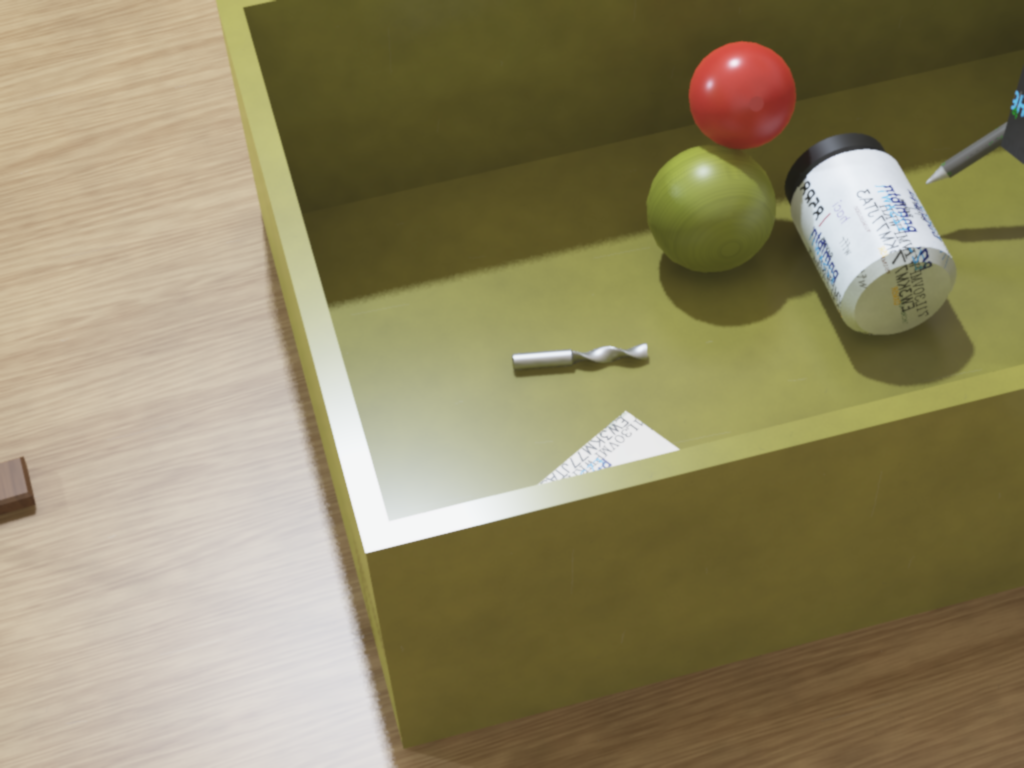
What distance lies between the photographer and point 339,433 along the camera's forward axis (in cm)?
93.7

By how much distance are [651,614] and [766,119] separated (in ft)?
1.054

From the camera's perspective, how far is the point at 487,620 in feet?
3.140

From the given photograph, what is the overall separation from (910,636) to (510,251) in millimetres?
350

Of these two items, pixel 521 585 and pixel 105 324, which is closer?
pixel 521 585

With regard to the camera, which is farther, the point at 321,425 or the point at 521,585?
the point at 321,425

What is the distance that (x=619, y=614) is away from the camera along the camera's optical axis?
983 millimetres

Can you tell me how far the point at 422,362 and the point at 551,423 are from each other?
89mm

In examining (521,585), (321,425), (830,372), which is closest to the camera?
(521,585)

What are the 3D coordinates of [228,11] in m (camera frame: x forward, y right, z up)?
(1.138, -0.159, 0.208)

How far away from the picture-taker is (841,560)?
999 millimetres

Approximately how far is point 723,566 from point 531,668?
108 millimetres

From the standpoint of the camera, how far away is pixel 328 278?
123.1 centimetres

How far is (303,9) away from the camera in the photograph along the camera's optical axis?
1152 mm

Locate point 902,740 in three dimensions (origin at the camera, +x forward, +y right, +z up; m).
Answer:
(1.010, 0.194, -0.177)

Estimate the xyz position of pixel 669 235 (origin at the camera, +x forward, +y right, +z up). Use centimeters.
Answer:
(117.7, 9.1, 8.6)

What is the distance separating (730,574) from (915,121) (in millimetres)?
429

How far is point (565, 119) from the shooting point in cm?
126.8

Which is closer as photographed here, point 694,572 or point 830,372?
point 694,572

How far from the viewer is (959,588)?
104.9 cm

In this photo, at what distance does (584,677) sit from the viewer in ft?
3.338

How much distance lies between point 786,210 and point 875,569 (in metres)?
0.306

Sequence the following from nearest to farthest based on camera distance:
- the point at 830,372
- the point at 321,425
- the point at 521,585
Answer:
the point at 521,585 → the point at 321,425 → the point at 830,372
